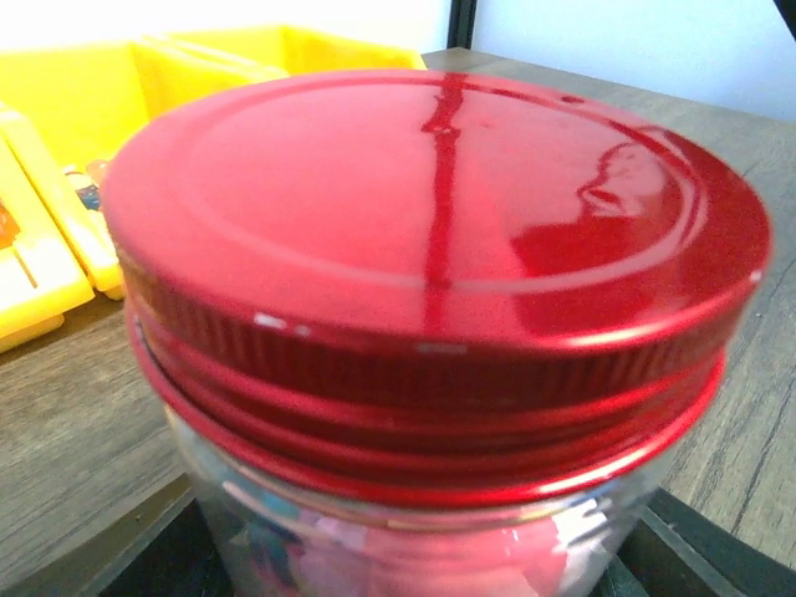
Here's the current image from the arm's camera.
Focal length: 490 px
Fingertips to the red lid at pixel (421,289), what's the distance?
My estimate: 2.4 inches.

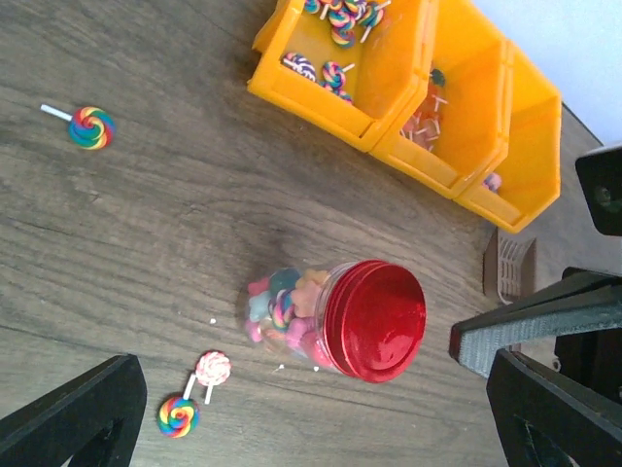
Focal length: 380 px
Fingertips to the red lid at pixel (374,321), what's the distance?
My estimate: 4.3 inches.

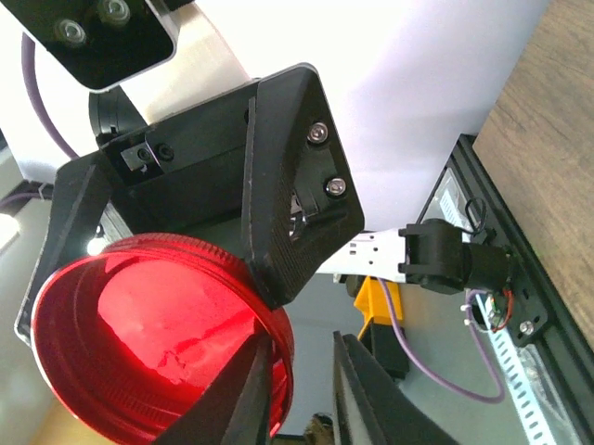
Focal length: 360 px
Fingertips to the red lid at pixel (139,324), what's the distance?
My estimate: 1.8 inches.

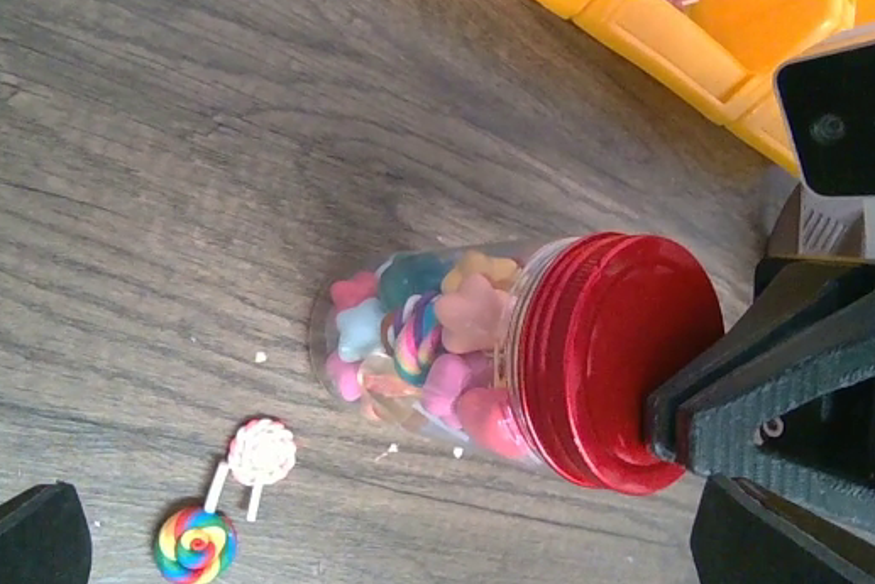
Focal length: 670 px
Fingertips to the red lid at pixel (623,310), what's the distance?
My estimate: 3.3 inches.

